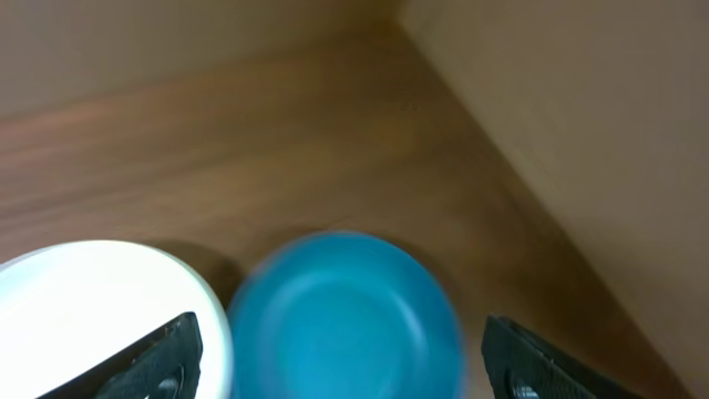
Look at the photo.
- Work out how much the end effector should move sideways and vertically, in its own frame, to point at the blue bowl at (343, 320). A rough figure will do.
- 1 centimeter left and 18 centimeters down
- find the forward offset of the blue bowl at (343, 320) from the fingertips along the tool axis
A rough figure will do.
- 20 centimeters
